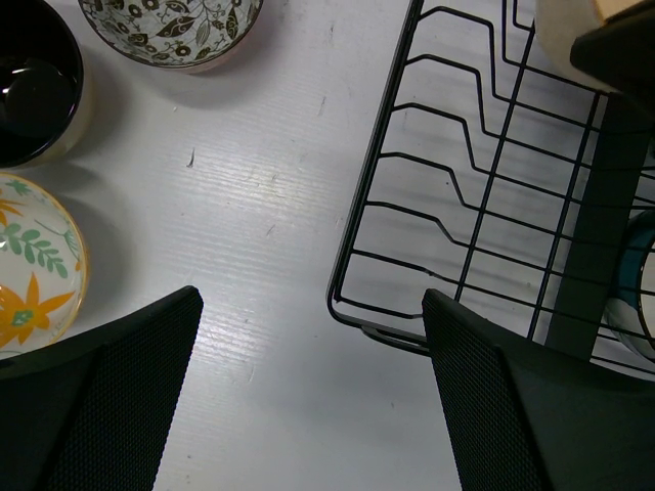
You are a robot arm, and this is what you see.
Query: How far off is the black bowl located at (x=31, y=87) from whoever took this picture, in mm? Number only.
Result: 286
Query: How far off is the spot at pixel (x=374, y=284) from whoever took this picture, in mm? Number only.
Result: 309
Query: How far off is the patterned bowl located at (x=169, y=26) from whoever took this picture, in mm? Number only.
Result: 290
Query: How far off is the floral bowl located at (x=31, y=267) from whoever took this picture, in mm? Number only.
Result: 288
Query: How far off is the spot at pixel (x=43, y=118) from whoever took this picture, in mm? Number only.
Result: 286
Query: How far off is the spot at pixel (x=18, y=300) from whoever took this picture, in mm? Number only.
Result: 286
